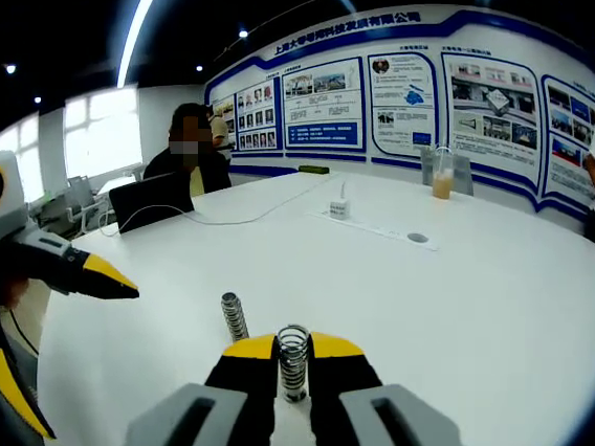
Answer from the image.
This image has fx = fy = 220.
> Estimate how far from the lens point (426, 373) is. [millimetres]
About 126 mm
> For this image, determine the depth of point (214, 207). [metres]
About 0.584 m
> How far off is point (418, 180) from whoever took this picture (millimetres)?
About 1869 mm
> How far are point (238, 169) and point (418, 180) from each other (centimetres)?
About 309.9 cm
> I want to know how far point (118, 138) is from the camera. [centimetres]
About 301.6 cm
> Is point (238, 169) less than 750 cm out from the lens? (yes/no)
Yes
